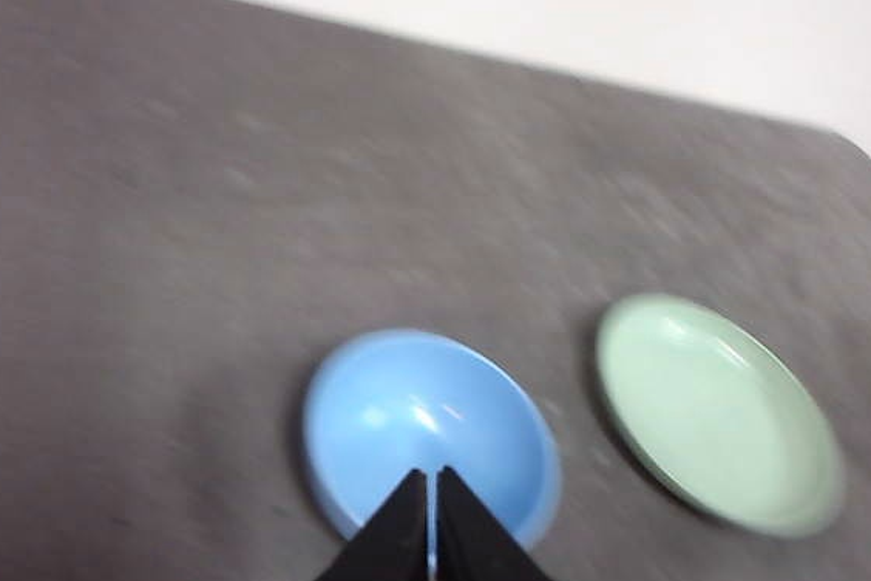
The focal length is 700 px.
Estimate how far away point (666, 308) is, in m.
0.569
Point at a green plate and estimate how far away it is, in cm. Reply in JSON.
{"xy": [718, 414], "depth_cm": 53.6}
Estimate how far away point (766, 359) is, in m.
0.578
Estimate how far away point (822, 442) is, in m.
0.534
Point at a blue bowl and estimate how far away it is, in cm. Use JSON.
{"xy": [430, 436], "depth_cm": 40.9}
